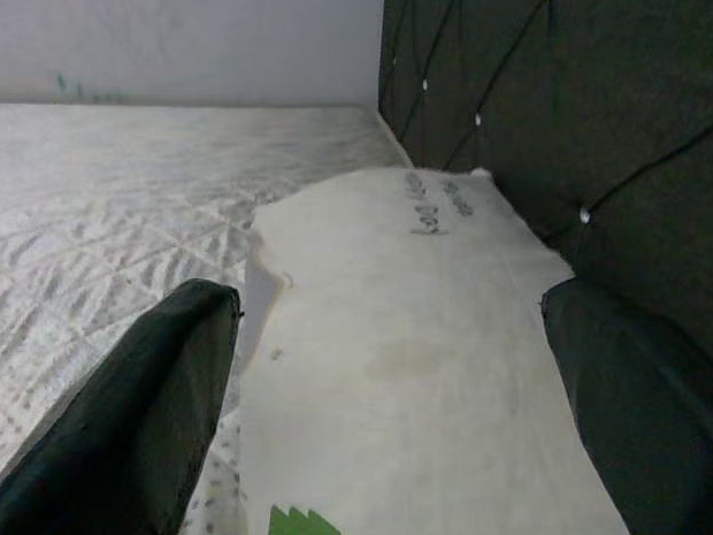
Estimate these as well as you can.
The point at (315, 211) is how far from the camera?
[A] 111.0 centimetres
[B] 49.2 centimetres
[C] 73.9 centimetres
[B] 49.2 centimetres
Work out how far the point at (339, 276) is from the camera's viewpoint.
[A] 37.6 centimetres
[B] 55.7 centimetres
[A] 37.6 centimetres
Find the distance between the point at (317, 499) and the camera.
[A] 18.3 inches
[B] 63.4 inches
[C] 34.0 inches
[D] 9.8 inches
[D] 9.8 inches
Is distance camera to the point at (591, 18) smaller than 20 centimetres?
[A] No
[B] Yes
[A] No
